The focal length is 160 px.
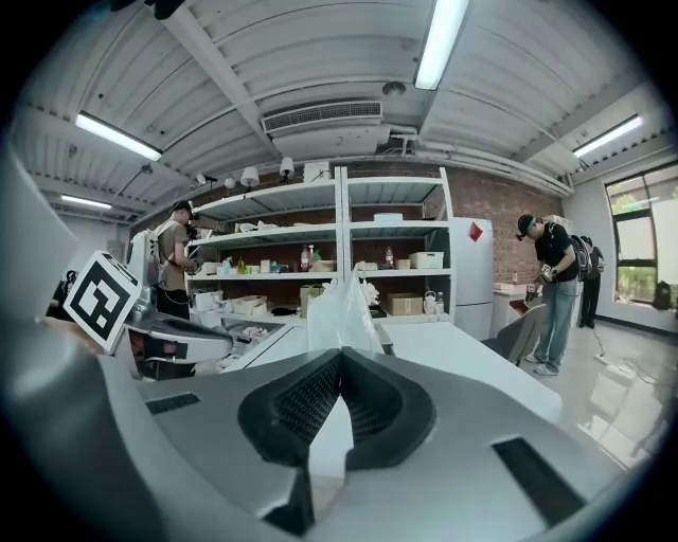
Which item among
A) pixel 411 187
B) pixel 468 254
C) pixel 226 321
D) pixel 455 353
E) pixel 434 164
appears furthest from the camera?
pixel 226 321

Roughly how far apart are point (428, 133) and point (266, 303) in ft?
10.044

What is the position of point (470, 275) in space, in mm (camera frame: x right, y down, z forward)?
(1236, 39, 1274)

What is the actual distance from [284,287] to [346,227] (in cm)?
123.7

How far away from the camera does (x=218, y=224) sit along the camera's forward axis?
6.732ft

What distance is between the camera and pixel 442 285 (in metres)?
1.440

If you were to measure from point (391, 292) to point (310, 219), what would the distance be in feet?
4.511

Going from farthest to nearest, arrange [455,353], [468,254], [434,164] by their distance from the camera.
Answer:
[434,164] → [468,254] → [455,353]

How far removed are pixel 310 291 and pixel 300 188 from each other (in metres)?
0.969

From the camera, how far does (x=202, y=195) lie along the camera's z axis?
86.77 inches

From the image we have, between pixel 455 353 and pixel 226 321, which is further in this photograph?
pixel 226 321

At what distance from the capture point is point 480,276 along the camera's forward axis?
126.0cm

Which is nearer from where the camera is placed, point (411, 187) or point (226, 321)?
point (411, 187)

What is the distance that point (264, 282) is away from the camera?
82.53 inches

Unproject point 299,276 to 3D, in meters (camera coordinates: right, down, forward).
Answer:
(-0.358, 0.046, 1.380)

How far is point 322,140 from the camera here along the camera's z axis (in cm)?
154.3

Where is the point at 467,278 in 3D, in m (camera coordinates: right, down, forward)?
(1.201, 0.069, 1.280)

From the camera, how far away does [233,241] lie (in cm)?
162.4

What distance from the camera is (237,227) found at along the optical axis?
1.796 metres

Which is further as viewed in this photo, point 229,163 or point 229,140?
point 229,163

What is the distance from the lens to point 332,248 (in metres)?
1.980

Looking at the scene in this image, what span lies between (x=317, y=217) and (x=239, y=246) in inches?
45.26

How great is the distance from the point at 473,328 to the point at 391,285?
3.342ft
